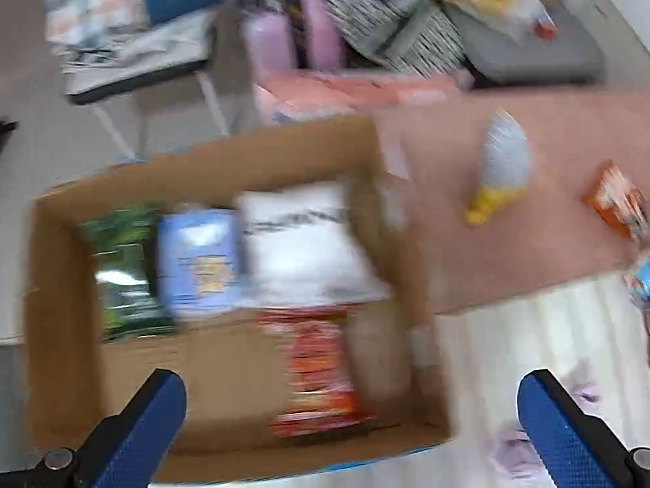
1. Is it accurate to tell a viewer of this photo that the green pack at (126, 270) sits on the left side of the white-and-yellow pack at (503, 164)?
yes
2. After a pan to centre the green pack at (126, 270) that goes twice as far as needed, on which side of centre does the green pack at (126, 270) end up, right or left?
right
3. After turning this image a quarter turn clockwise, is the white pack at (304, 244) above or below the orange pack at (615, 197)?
above
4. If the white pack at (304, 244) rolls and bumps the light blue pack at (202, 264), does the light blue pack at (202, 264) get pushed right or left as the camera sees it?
left
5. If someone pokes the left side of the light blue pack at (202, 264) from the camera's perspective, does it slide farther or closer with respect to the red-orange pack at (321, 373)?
closer
